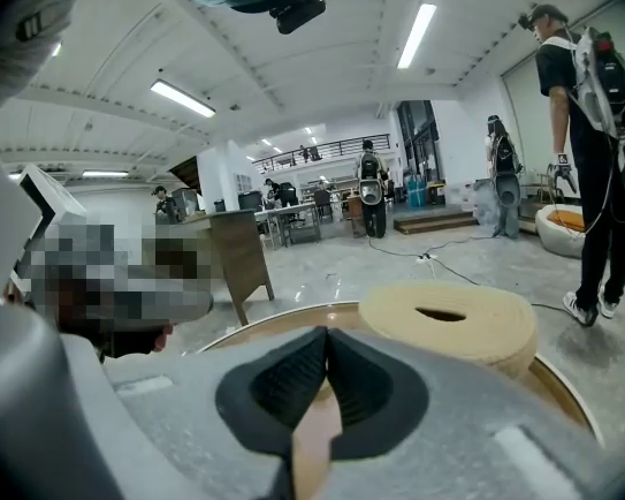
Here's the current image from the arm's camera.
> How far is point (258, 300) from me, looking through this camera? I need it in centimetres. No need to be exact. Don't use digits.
one hundred sixty centimetres
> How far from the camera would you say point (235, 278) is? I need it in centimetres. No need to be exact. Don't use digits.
one hundred eight centimetres
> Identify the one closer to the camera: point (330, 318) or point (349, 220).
point (330, 318)
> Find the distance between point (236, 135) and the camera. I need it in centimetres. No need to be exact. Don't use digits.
three hundred forty-nine centimetres
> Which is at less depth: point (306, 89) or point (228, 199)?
point (306, 89)
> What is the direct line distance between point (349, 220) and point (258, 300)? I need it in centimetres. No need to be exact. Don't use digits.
two hundred sixty-eight centimetres
